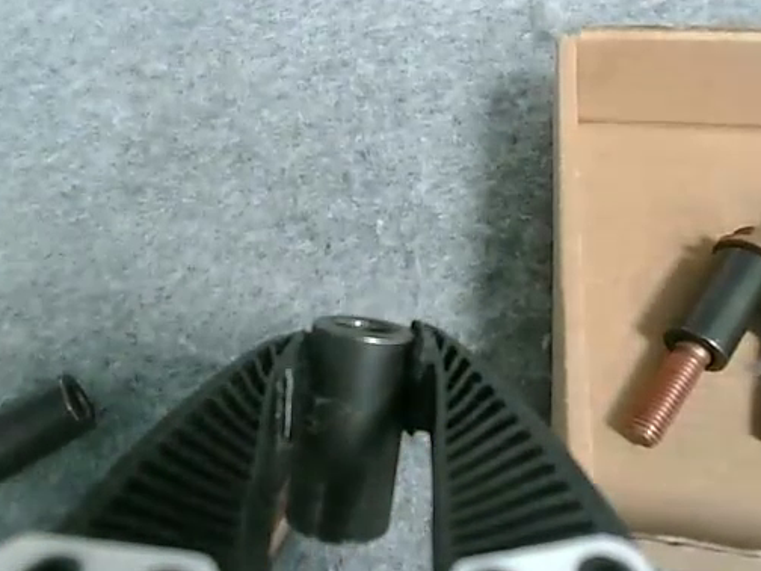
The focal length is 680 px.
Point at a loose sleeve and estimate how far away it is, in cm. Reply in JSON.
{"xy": [21, 432], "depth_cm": 18.6}
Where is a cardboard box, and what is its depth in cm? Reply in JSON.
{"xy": [677, 82], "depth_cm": 23.2}
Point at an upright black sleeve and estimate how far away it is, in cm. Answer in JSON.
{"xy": [345, 444], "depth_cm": 11.7}
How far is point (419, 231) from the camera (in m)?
0.23
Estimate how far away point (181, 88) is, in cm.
27.8
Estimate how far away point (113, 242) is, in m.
0.24
